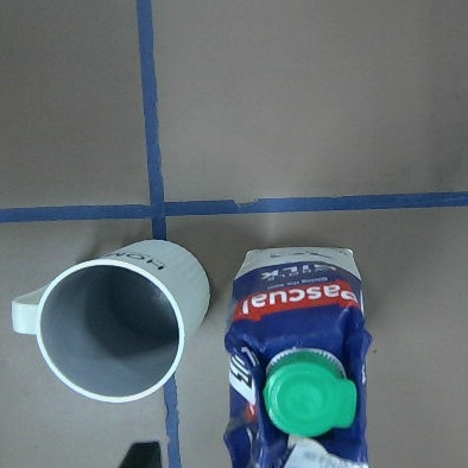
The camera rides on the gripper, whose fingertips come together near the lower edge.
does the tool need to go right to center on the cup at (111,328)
No
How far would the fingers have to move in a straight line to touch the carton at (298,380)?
Roughly 7.3 cm
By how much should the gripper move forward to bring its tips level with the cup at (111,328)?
Roughly 22.7 cm
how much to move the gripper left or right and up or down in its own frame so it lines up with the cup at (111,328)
Left 13.5 cm / down 2.2 cm
